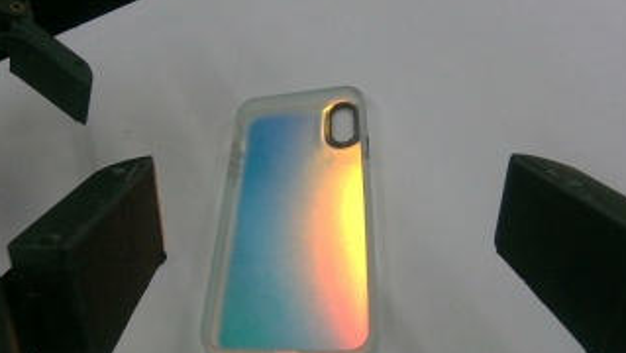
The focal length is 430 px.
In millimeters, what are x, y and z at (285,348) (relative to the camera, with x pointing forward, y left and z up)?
(176, 12, -72)

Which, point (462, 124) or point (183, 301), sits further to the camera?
point (462, 124)

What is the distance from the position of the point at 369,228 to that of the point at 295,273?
41 millimetres

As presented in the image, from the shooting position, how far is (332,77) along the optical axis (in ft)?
0.880

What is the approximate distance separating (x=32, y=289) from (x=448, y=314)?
153mm

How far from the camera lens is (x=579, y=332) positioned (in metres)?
0.080

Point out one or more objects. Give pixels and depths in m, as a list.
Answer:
- white table [521,50]: 0.256 m

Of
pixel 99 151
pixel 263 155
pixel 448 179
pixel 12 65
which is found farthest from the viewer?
pixel 99 151

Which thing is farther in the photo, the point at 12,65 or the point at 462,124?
the point at 462,124

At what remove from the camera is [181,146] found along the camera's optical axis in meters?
0.255

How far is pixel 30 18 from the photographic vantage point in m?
0.163

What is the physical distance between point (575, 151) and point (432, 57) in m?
0.098

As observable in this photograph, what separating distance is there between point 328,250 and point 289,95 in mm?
109

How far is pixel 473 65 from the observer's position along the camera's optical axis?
25.4cm

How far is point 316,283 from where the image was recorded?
0.190 metres

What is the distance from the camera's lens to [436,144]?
225 millimetres

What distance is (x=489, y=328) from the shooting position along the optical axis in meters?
0.168

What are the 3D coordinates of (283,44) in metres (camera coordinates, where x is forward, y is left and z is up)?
(0.295, 0.020, 0.091)
